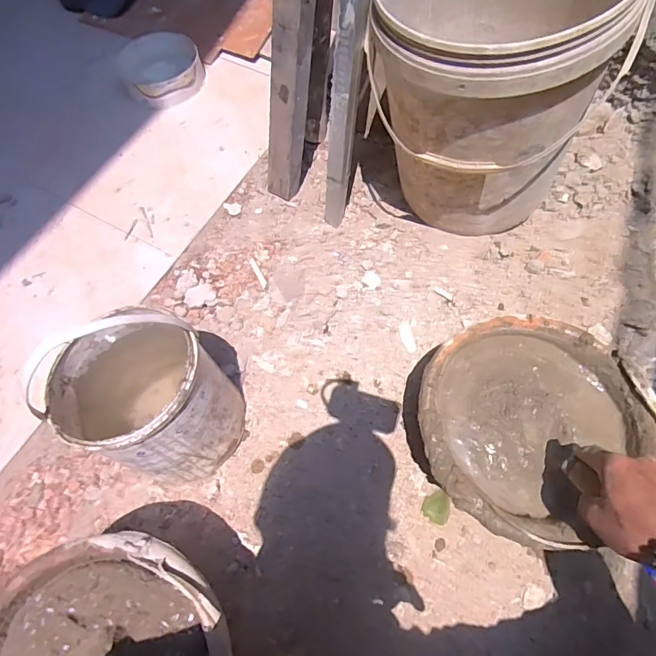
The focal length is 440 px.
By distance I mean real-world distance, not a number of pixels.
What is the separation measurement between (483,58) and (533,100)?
8.1 cm

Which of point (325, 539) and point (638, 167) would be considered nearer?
point (325, 539)

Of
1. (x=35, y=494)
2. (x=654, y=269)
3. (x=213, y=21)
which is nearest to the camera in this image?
(x=35, y=494)

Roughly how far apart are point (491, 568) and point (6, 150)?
4.708 ft

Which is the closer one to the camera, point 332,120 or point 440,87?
point 440,87

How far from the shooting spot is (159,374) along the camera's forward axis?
25.55 inches

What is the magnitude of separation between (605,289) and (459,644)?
0.552m

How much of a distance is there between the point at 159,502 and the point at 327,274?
431 mm

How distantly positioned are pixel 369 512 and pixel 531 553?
0.211m

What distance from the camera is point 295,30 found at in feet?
2.103

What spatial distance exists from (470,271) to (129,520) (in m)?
0.640

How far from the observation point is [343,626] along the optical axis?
0.541 metres

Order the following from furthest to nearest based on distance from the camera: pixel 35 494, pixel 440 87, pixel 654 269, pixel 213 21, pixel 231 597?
pixel 213 21 → pixel 654 269 → pixel 35 494 → pixel 231 597 → pixel 440 87

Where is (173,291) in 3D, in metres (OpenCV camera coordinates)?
(-0.271, -0.064, 0.772)

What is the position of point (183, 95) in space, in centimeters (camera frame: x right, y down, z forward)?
(-30.6, -49.2, 93.5)

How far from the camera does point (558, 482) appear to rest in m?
0.471

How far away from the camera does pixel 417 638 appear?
0.536 m

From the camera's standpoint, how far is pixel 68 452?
66.7cm

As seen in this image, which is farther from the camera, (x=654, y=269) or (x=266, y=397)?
(x=654, y=269)

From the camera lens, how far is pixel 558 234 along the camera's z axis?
796mm

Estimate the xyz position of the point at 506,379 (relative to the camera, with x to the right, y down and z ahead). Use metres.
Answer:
(0.209, 0.060, 0.516)

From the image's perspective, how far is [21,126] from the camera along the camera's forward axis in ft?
3.859

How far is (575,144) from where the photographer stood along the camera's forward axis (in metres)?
0.835
